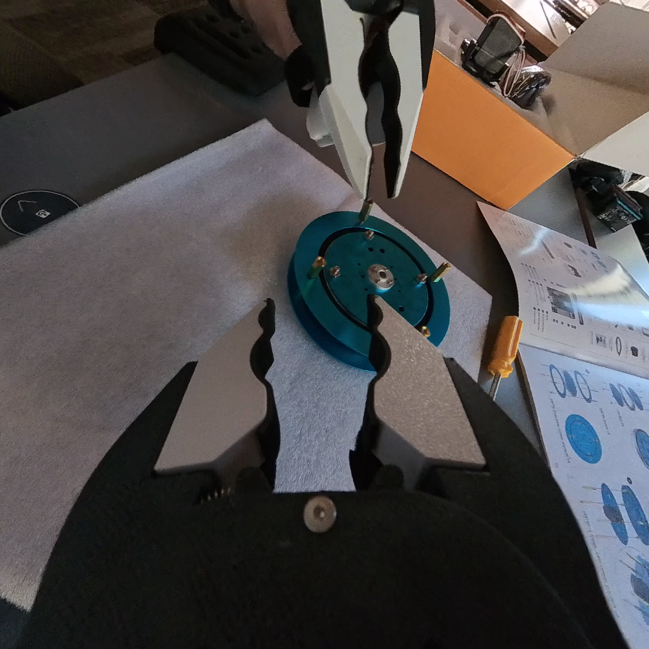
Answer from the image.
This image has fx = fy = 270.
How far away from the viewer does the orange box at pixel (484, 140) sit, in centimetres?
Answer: 31 centimetres.
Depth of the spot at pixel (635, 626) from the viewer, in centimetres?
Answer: 18 centimetres.
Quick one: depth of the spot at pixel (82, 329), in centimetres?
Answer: 13 centimetres.
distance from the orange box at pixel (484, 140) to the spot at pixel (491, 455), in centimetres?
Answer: 37 centimetres.
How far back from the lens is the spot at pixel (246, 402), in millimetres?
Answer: 77 millimetres.
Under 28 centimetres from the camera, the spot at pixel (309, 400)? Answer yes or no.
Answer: Yes.
